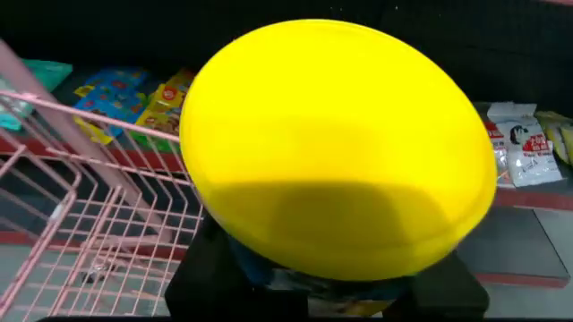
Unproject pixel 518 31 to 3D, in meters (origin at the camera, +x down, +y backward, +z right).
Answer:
(-0.316, -0.680, 0.536)

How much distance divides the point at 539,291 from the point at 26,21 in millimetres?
1722

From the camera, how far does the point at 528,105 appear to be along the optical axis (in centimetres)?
77.8

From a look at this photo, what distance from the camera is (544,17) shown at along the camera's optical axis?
65.1cm

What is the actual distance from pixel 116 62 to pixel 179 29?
0.656 feet

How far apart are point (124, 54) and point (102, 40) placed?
0.050 metres

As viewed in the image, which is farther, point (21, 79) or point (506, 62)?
point (506, 62)

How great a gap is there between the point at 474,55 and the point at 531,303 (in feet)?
2.929

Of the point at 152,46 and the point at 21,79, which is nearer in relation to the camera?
the point at 21,79

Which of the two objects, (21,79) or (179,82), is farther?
(179,82)

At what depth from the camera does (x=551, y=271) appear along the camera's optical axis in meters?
1.049

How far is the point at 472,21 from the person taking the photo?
0.661 meters

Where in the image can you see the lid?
[340, 142]

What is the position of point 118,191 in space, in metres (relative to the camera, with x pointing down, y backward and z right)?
(0.041, -0.461, -0.273)

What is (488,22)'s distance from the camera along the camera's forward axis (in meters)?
0.661

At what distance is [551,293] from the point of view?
105.2 centimetres

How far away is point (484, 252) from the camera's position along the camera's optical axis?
1037mm

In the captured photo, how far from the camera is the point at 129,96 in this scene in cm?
68.4
